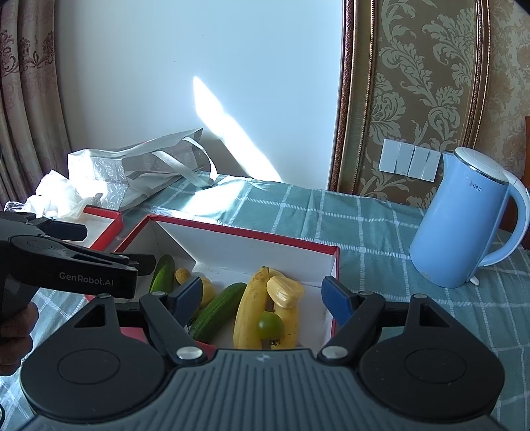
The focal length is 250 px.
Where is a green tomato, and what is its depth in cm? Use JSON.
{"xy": [270, 325], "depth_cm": 26.8}
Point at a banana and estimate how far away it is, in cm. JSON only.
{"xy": [252, 308], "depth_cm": 30.5}
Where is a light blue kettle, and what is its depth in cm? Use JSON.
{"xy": [464, 225], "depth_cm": 30.6}
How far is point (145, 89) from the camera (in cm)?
72.9
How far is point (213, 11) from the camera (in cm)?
52.9
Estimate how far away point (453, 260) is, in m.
0.33
